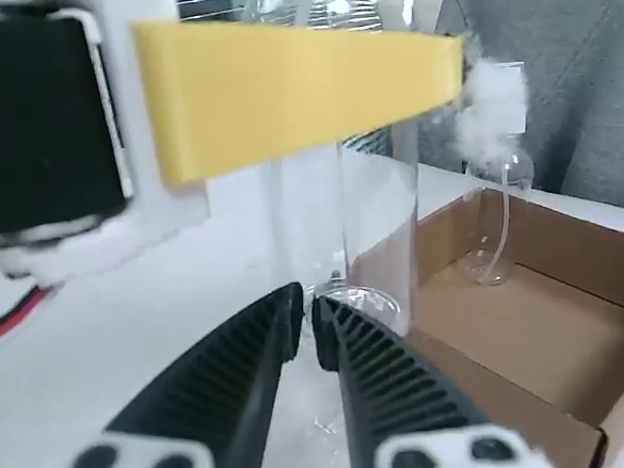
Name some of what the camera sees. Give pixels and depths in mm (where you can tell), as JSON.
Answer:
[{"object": "held bottle", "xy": [377, 213]}, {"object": "box", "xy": [537, 311], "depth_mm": 326}]

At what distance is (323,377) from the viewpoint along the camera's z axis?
11.45 inches

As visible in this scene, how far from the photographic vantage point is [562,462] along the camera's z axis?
198mm

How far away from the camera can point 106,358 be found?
1.054 feet

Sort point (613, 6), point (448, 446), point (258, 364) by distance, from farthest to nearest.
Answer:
point (613, 6), point (258, 364), point (448, 446)

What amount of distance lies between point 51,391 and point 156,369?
61 millimetres

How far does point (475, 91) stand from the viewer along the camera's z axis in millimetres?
304

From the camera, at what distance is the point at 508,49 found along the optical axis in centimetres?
53.3

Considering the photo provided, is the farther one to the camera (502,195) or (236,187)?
(236,187)

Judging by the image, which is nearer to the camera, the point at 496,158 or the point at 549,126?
the point at 496,158

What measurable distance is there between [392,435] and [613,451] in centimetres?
18.6

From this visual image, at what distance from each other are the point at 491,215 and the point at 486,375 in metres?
0.182

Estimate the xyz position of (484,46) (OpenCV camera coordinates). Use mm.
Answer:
(201, -219, 555)

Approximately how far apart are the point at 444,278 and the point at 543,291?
70 mm

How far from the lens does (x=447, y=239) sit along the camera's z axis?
365 mm

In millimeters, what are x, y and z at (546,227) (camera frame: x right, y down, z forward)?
(170, -5, 344)

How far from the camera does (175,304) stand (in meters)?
0.368

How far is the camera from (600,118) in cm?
46.8
